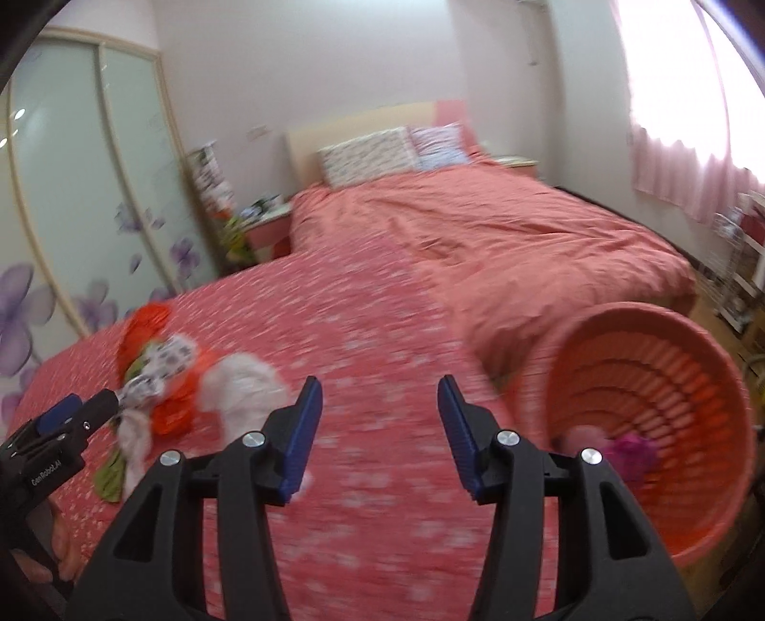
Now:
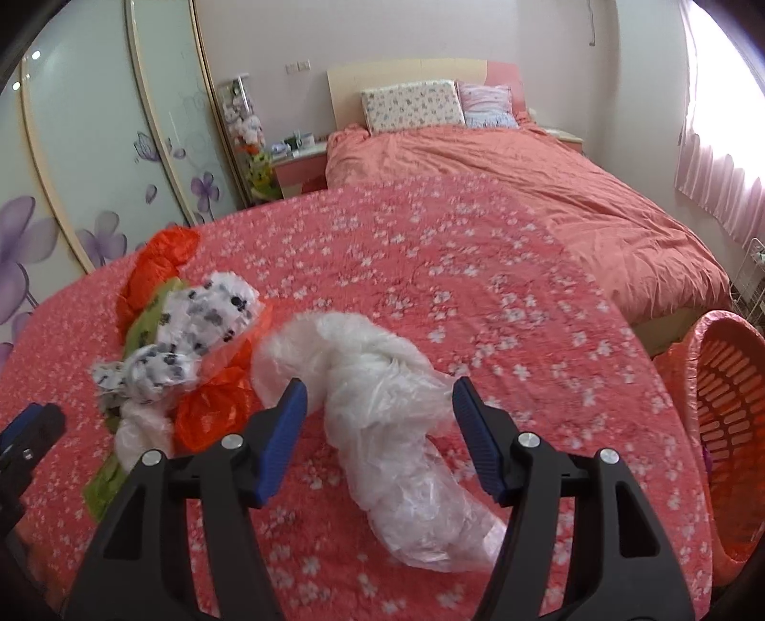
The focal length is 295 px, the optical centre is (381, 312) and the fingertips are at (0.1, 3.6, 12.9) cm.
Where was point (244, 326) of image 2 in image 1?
[188, 364]
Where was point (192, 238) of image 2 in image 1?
[166, 310]
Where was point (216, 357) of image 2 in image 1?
[176, 381]
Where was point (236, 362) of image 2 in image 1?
[187, 384]
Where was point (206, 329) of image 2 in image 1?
[169, 366]
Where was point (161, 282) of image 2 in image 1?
[146, 341]
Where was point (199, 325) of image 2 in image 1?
[166, 363]
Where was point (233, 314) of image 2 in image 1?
[182, 357]
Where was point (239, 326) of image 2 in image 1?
[185, 364]
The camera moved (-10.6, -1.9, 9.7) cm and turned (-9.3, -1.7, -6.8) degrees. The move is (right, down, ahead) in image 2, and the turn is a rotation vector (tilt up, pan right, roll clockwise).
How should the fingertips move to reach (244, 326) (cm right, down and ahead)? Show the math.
Match in image 1: (188, 364)
Lens distortion: too large to triangulate
Estimated depth ≈ 15.2 cm
Right of the camera ≈ -7.7 cm
Down from the camera ≈ 0.7 cm
Offset = (right, down, depth) − fingertips = (-7.7, 0.7, 15.2) − (0.1, 3.6, 12.9) = (-7.8, -2.9, 2.3) cm
Is that point where the fingertips would close? no
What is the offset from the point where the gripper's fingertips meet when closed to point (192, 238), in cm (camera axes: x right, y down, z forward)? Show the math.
Match in image 1: (166, 310)
Lens distortion: too large to triangulate
Estimated depth ≈ 26.0 cm
Right of the camera ≈ -20.2 cm
Down from the camera ≈ -7.9 cm
Offset = (right, down, depth) − fingertips = (-20.2, -7.9, 26.0) − (0.1, 3.6, 12.9) = (-20.3, -11.5, 13.1) cm
Is that point where the fingertips would close? no
